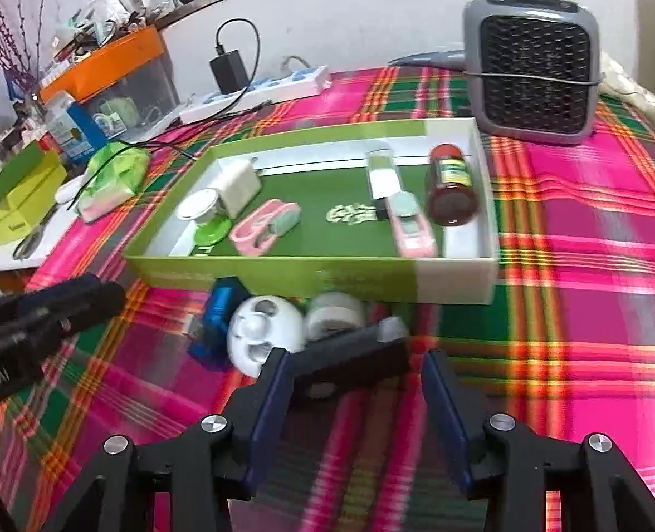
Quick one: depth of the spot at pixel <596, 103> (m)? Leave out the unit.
0.192
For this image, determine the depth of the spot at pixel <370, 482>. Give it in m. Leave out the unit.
0.121
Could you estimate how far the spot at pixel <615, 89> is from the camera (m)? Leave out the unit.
0.276
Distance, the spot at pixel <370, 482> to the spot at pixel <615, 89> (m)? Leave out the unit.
0.498
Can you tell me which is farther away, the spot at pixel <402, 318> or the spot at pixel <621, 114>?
spot at pixel <621, 114>
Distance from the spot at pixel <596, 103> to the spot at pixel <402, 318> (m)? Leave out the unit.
0.243
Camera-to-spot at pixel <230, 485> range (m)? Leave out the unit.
0.064
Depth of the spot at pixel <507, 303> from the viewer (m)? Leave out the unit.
0.158
